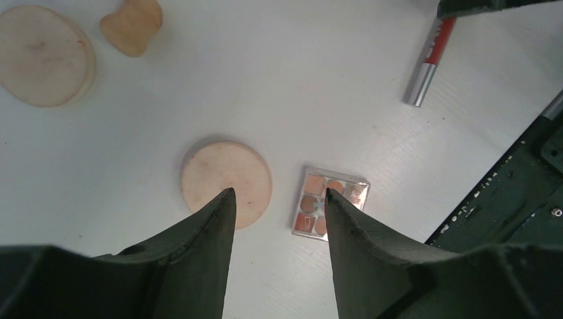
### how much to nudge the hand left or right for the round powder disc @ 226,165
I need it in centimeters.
5.4 left

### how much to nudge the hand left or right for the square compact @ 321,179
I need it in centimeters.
4.1 right

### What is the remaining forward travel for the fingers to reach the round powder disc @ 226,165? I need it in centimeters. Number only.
9.2

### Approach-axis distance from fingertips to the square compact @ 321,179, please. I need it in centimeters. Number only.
8.8

